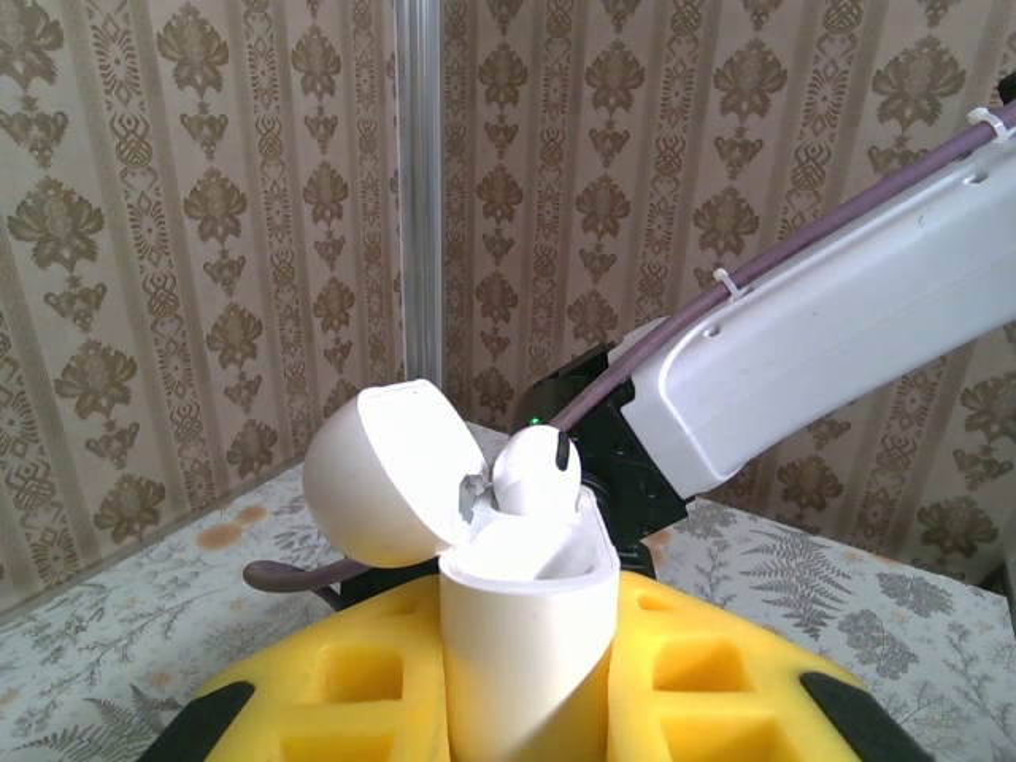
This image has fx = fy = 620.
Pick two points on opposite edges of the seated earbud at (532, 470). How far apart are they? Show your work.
True size ≈ 1.4 cm
Edge pixels: (492, 470), (580, 470)
Size in the image = 580 − 492 = 88 px
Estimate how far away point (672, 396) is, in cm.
22.8
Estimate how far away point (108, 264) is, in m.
0.532
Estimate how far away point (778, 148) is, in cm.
60.1
